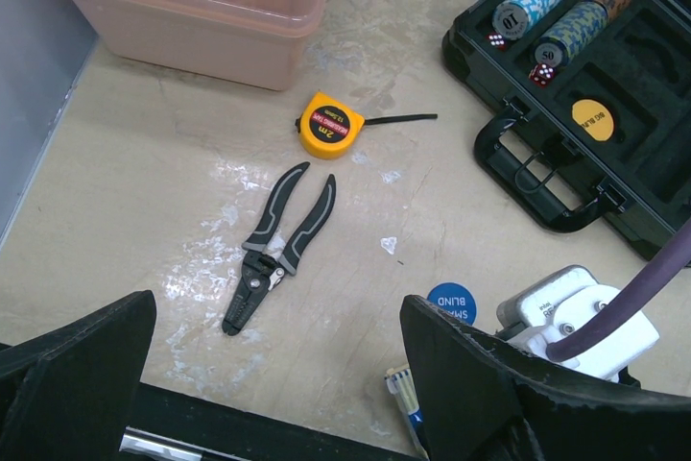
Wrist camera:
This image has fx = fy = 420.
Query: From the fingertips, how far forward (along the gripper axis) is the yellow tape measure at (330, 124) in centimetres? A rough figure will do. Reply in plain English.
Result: The yellow tape measure at (330, 124) lies ahead of the gripper tips, along the gripper axis, by 27 cm.
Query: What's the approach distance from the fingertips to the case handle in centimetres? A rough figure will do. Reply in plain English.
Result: For the fingertips to be even with the case handle, the arm must advance 20 cm.
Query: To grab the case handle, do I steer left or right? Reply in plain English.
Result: With respect to the fingers, the case handle is located on the right.
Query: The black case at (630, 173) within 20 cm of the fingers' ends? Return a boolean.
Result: False
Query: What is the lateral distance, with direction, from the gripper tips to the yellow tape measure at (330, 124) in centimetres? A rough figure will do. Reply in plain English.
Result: Relative to the jaws, the side-to-side position of the yellow tape measure at (330, 124) is 4 cm to the right.
